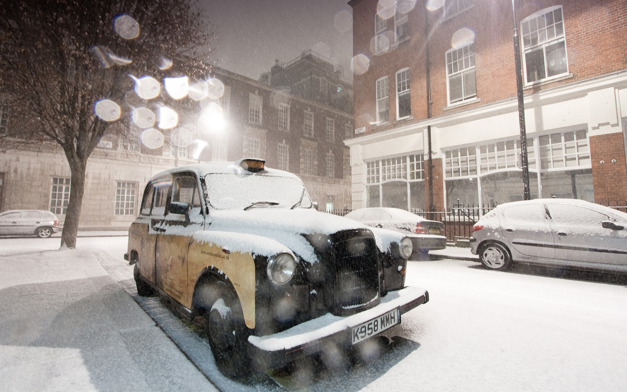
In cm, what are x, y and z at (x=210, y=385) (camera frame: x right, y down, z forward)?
(-79, 145, 229)

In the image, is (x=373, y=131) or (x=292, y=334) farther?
(x=373, y=131)

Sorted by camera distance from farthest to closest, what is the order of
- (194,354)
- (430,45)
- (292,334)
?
1. (430,45)
2. (194,354)
3. (292,334)

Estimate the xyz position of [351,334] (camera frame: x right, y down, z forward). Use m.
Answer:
(0.28, 1.04, 2.24)

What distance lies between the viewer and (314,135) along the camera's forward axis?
3384 centimetres

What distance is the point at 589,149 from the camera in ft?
31.8

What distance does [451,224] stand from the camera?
12.1 m

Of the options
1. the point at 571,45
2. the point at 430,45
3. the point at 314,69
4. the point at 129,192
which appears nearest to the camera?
the point at 571,45

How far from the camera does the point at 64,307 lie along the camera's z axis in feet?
13.6

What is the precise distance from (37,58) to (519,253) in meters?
15.0

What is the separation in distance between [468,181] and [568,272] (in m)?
6.02

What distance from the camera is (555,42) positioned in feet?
35.0

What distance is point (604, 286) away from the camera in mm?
5441

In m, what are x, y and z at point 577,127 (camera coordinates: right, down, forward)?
(8.86, -2.29, 10.02)

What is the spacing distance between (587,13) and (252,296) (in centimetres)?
1409

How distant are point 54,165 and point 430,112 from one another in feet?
76.4

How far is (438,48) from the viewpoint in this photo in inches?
531

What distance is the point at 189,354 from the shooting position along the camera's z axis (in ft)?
9.18

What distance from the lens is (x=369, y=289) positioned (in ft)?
8.99

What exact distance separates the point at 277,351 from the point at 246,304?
44 centimetres

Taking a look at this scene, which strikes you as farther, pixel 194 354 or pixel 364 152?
pixel 364 152

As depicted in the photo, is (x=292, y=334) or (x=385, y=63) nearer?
(x=292, y=334)

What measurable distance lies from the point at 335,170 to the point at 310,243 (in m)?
33.4
